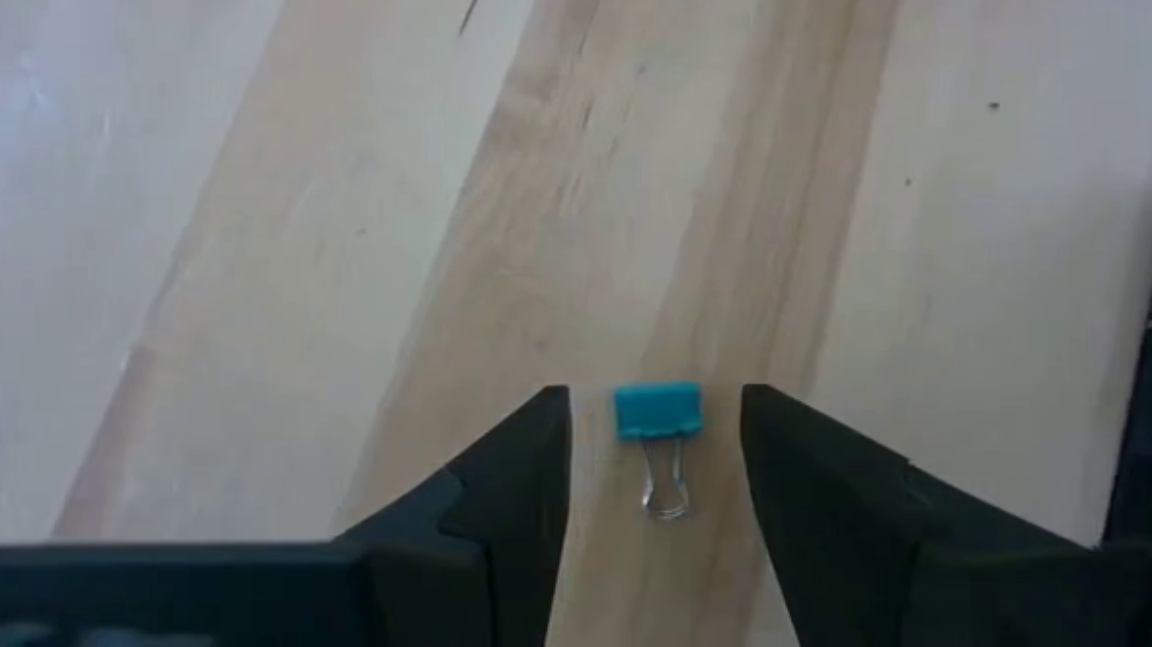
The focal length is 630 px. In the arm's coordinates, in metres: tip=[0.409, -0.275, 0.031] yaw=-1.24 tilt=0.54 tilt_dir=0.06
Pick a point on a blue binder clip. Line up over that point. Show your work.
Blue binder clip: pixel (657, 410)
Where the gripper would land: (648, 412)
Gap right in the picture: about 0.002 m
Gap up in the picture: about 0.000 m
Picture right, in the arm's axes = (cos(yaw), sin(yaw)) = (cos(-1.24), sin(-1.24)) = (0.325, -0.946)
Picture up, in the arm's axes = (-sin(yaw), cos(yaw)) = (0.946, 0.325)
Move = gap right * picture right + gap up * picture up = 0.002 * (0.325, -0.946) + 0.000 * (0.946, 0.325) = (0.001, -0.002) m
Target = tip + move = (0.409, -0.275) + (0.001, -0.002) = (0.410, -0.277) m
Length of the move = sqrt(0.001^2 + (-0.002)^2) = 0.002 m
Already lined up (within 0.02 m)? 0.002 < 0.02, so yes
